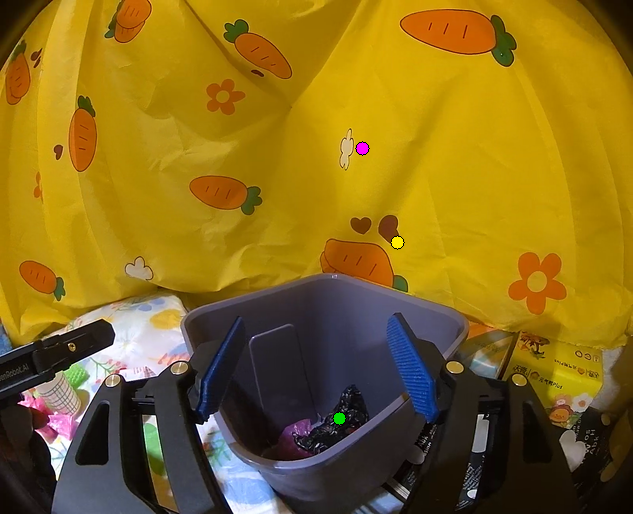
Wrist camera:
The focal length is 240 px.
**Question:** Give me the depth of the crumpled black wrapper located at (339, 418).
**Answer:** 31.9 centimeters

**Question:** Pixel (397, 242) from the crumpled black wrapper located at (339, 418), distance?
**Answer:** 30.2 centimeters

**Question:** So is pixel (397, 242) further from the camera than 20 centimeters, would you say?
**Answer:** yes

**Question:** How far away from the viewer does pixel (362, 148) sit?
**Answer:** 35.6 centimeters

